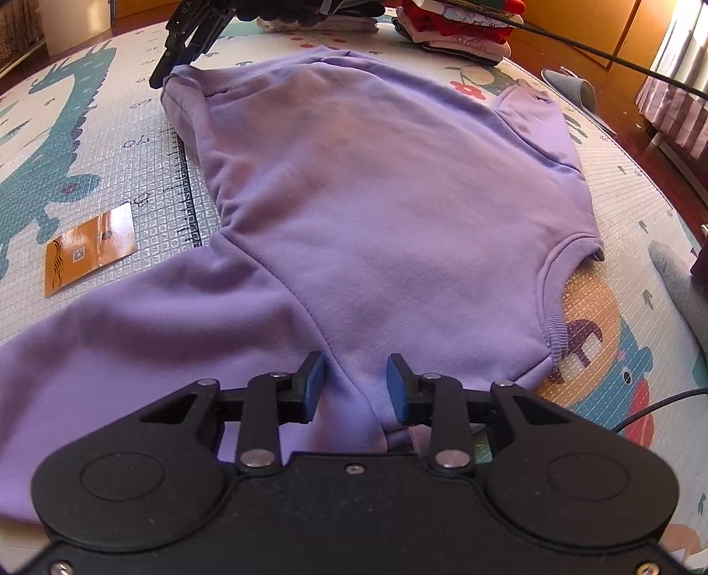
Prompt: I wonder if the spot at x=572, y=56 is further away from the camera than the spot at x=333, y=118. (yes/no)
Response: yes

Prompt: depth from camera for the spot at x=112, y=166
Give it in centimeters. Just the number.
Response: 22.5

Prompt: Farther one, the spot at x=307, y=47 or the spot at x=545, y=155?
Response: spot at x=307, y=47

